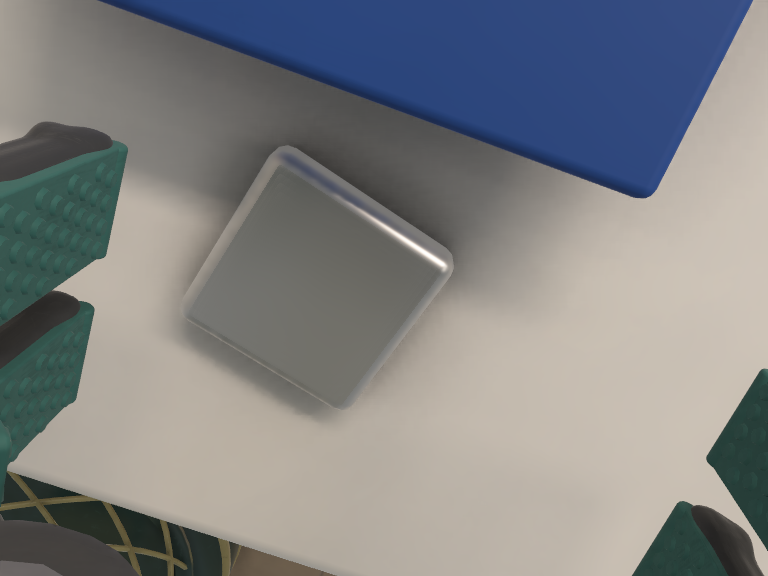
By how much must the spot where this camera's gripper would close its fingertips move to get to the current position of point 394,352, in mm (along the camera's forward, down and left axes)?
(56, 0, 1)

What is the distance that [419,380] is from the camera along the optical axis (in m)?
0.19

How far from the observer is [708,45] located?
0.12 meters

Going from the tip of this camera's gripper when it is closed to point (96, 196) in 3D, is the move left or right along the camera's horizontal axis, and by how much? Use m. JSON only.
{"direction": "left", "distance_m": 0.047}

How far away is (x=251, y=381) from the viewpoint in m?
0.19

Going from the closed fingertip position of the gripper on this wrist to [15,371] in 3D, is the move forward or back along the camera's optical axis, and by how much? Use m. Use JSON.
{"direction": "back", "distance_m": 0.025}

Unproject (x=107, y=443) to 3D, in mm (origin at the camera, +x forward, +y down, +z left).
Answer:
(200, 44, 78)

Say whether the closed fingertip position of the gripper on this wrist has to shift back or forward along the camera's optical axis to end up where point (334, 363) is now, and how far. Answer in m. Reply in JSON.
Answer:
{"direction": "forward", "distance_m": 0.045}

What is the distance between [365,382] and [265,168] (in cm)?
5.7

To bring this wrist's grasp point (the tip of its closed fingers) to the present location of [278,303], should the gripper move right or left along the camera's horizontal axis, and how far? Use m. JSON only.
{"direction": "left", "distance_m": 0.029}

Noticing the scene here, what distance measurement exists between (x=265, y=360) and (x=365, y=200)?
47 mm

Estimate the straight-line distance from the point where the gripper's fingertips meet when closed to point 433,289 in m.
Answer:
0.04

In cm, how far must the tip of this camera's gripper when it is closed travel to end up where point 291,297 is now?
4.9

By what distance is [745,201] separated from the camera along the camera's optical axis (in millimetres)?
165

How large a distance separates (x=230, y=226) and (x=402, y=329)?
47 millimetres

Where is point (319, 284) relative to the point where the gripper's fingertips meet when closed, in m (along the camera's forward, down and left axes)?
(0.038, -0.018, 0.019)

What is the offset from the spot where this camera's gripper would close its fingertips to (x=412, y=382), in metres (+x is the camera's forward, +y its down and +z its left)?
(0.059, 0.008, -0.004)

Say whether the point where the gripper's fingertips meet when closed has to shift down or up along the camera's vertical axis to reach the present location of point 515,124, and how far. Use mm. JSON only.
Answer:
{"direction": "up", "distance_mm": 46}

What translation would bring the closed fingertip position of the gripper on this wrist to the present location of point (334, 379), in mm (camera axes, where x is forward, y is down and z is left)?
(47, 6, 16)

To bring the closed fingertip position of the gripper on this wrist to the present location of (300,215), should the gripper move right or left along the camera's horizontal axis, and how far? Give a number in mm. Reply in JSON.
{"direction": "left", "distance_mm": 23}
